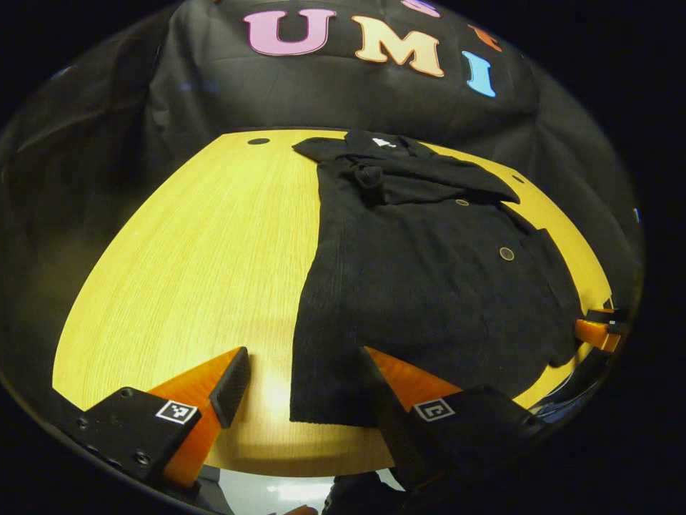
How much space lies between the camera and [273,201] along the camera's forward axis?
0.825 feet

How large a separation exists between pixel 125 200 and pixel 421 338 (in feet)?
2.437

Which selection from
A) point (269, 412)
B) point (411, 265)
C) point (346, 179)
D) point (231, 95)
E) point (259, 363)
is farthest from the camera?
point (231, 95)

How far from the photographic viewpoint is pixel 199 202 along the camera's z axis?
0.783ft

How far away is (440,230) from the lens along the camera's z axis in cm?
22.6

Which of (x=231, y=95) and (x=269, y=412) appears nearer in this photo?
(x=269, y=412)

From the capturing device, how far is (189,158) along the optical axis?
2.158 feet

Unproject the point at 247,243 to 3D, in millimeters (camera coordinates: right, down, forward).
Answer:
(-87, -15, 195)

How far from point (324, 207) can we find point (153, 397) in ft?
0.766

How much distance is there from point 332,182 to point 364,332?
216 mm

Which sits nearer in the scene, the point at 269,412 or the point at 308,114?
the point at 269,412

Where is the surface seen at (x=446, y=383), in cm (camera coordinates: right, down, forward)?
(5.6, 6.9, 8.8)

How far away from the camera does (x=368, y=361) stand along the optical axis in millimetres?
117

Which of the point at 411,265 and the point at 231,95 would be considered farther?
the point at 231,95

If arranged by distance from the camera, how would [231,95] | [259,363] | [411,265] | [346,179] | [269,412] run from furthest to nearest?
[231,95], [346,179], [411,265], [259,363], [269,412]

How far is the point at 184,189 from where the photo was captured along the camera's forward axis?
264 millimetres

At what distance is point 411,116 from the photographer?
0.657 m

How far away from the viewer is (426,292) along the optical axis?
0.558 feet

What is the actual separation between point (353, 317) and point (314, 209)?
5.85 inches

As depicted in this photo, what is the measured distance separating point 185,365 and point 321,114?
840 millimetres

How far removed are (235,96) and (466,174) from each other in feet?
2.476

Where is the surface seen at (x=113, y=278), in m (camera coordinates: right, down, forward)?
(-0.224, 0.024, 0.136)

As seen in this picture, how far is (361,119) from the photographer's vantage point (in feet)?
2.193
